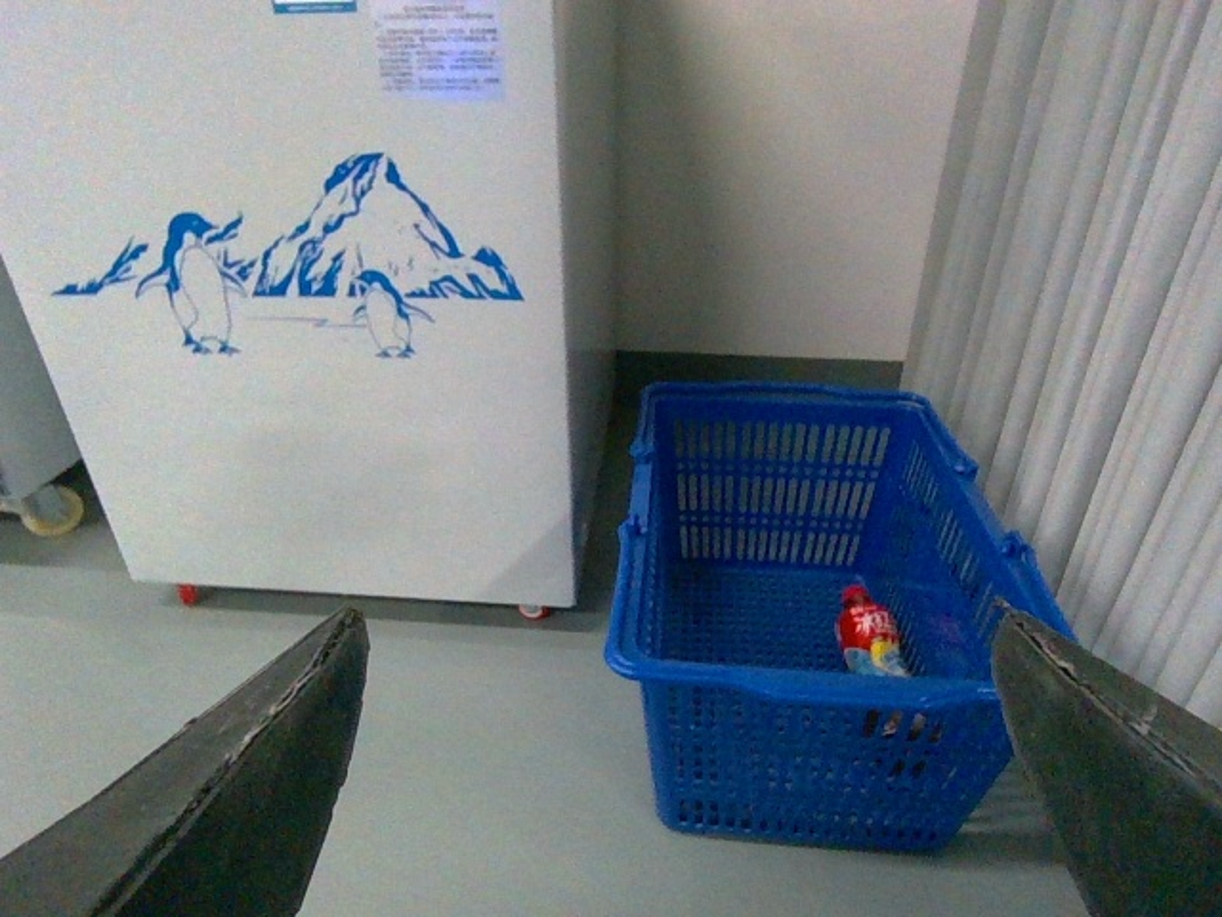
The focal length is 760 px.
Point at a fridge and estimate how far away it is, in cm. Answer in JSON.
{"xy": [306, 325], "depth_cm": 68.1}
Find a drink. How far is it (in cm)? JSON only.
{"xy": [873, 633], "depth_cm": 76.8}
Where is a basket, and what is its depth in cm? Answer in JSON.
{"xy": [802, 765], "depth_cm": 59.1}
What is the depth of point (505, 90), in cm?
57.4
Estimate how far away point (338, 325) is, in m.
0.68
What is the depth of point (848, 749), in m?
0.58
